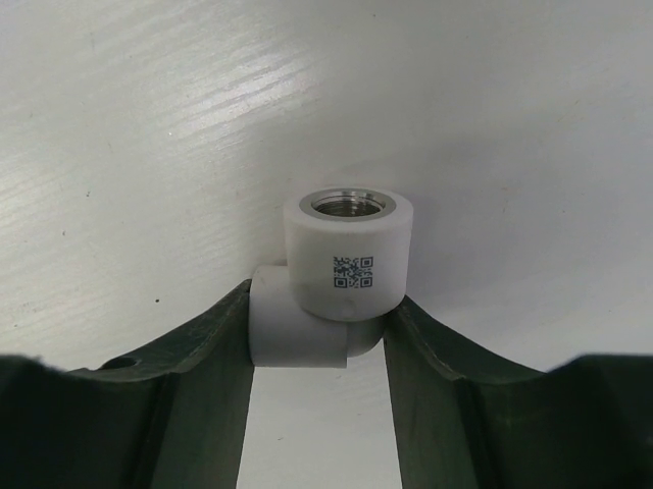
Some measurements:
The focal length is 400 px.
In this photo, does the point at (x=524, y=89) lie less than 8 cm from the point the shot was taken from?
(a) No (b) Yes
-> a
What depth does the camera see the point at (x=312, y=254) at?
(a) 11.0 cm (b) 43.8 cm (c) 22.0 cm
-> a
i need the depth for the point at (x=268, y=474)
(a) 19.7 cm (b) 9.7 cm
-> a
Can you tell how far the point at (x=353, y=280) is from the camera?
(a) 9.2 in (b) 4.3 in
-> b
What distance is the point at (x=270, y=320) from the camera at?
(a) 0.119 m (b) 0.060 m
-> a
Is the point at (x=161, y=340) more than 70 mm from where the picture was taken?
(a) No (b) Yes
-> b
